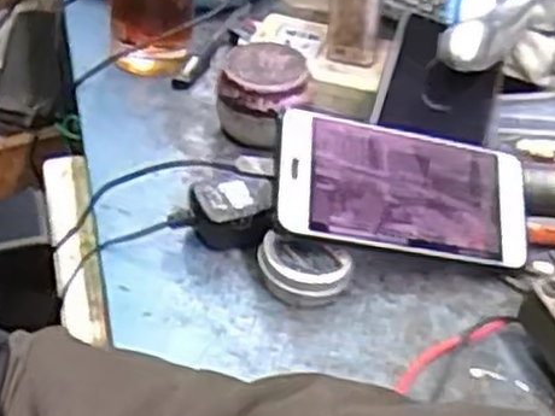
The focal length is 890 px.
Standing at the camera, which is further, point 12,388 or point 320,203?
point 320,203

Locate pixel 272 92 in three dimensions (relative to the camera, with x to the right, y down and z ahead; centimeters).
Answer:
(-0.3, -7.3, 55.9)

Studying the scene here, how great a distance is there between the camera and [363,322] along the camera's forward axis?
18.85 inches

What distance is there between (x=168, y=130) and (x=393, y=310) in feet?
0.69

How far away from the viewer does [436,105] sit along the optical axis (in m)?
0.61

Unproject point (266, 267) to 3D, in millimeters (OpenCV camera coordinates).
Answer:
(-6, 32, 486)

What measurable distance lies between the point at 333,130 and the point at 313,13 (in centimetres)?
19.1

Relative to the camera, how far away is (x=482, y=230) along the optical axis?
518 mm

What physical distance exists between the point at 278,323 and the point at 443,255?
0.10m

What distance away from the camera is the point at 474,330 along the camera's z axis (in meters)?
0.47

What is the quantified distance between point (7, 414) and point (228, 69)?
0.987ft

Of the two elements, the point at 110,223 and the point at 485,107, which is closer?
the point at 110,223

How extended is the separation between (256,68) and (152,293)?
0.17 meters

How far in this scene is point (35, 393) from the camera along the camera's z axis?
323 millimetres

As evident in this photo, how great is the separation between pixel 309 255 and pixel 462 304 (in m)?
0.09

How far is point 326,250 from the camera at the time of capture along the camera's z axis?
0.48m

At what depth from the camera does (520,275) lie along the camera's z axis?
0.51 meters

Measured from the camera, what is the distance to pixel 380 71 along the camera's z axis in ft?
2.01

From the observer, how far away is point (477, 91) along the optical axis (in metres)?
0.59

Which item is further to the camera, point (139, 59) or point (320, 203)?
point (139, 59)

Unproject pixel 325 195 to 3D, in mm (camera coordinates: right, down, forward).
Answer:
(27, -7, 489)

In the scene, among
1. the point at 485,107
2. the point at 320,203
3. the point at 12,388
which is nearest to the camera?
the point at 12,388

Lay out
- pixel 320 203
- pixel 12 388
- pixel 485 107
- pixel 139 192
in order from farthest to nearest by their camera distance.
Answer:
pixel 485 107 → pixel 139 192 → pixel 320 203 → pixel 12 388
